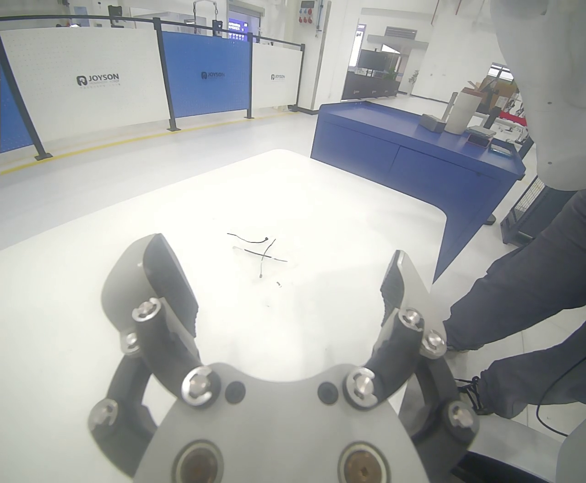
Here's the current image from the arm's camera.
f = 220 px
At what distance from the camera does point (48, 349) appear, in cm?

about 23.7 cm

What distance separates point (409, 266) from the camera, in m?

about 0.102 m

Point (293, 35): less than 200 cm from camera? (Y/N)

N

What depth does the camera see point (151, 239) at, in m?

about 0.096 m

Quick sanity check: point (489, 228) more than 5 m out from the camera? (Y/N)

N

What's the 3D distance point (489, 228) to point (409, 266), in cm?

about 270.3 cm

